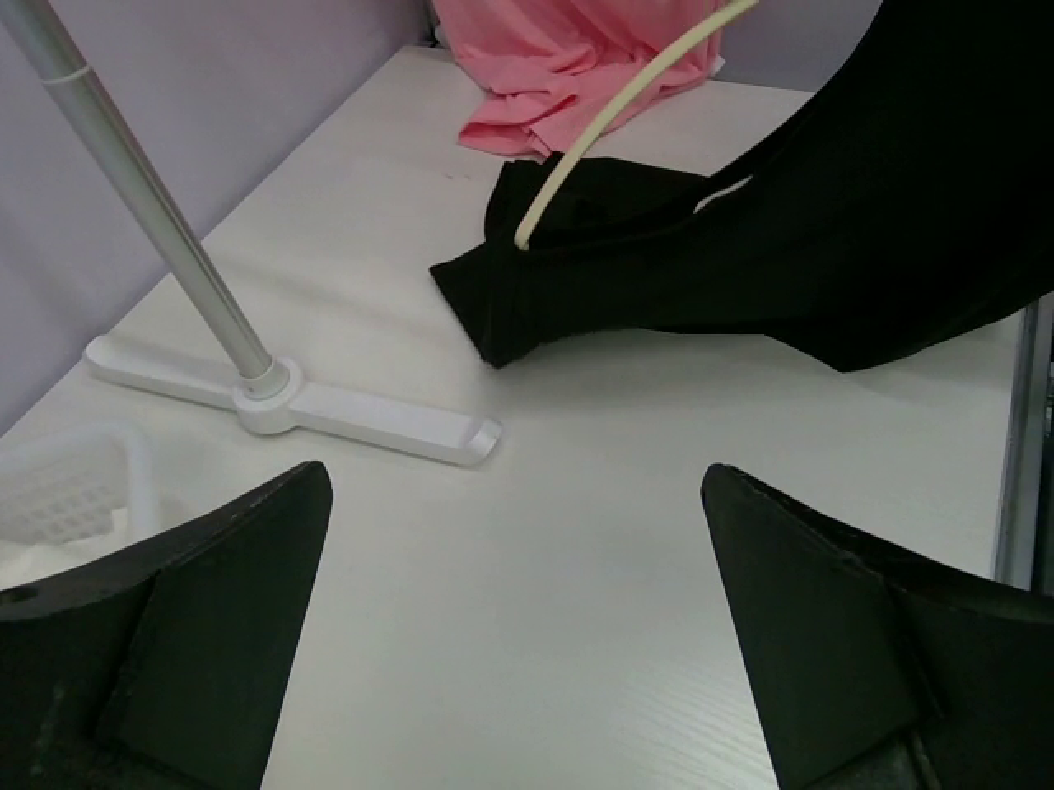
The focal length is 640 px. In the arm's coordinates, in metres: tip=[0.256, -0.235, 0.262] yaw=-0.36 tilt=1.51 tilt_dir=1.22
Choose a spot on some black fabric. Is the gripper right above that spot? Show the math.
Black fabric: at (886, 231)
Where the gripper would land: (596, 711)
Offset right in the image ~ 0.173 m
Offset up in the image ~ 0.198 m
Image right, in the arm's axes = (cos(yaw), sin(yaw)) = (cos(-0.36), sin(-0.36)) = (0.936, -0.352)
Image up, in the arm's axes = (-sin(yaw), cos(yaw)) = (0.352, 0.936)
Move = offset right * image right + offset up * image up = 0.173 * (0.936, -0.352) + 0.198 * (0.352, 0.936) = (0.232, 0.124) m
Target = tip + move = (0.256, -0.235) + (0.232, 0.124) = (0.488, -0.111) m
Distance to move = sqrt(0.232**2 + 0.124**2) = 0.263 m
Lined up (within 0.02 m)? 0.263 >= 0.02, so no
